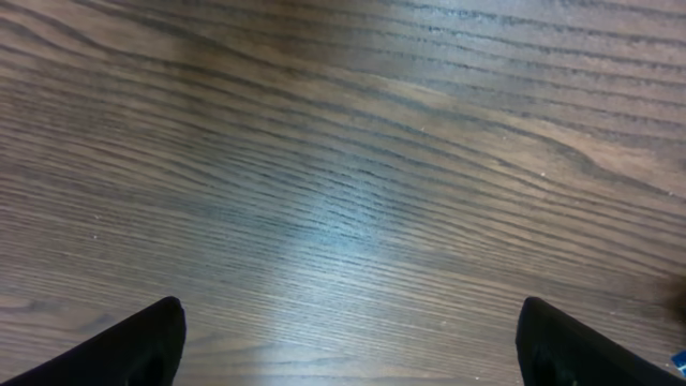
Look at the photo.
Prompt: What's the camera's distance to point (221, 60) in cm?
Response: 12.7 cm

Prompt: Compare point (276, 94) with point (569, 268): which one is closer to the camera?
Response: point (276, 94)

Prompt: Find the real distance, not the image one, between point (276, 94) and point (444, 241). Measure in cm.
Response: 10.1 cm

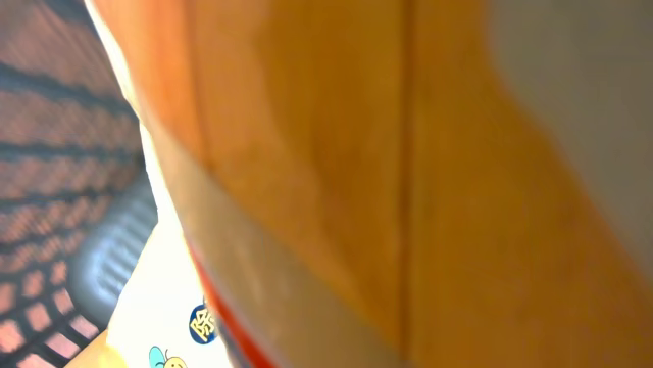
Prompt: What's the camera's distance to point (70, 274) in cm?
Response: 28.3 cm

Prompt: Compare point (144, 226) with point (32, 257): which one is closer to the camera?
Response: point (32, 257)

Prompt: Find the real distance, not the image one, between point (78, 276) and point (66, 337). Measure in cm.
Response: 5.0 cm

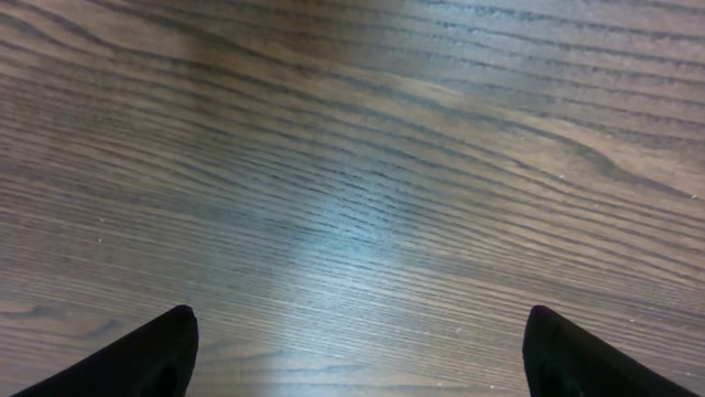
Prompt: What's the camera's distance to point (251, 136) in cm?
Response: 14.1 cm

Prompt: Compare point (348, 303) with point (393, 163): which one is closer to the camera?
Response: point (393, 163)

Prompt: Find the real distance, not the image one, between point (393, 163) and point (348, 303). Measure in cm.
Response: 8.2 cm

